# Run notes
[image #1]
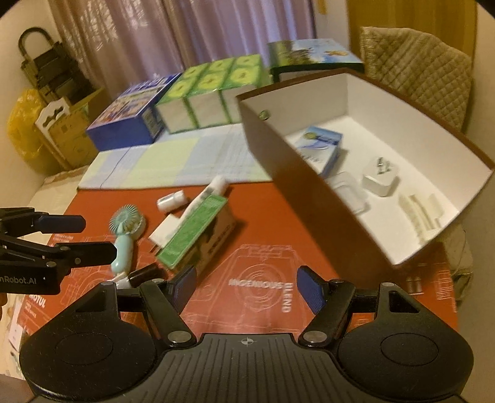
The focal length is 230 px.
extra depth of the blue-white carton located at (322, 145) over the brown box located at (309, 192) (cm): 10.1
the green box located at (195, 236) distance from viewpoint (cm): 27.2
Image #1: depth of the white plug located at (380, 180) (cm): 29.6
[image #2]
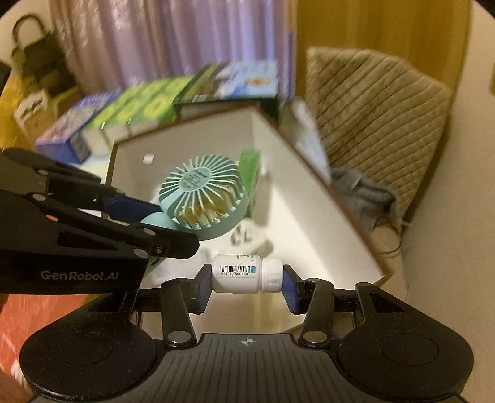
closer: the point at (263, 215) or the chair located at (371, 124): point at (263, 215)
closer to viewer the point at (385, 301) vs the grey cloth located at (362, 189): point at (385, 301)
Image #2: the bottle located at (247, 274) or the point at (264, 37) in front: bottle located at (247, 274)
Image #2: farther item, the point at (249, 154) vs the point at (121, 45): point at (121, 45)
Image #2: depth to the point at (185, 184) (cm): 14.5
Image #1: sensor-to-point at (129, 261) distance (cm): 31.5
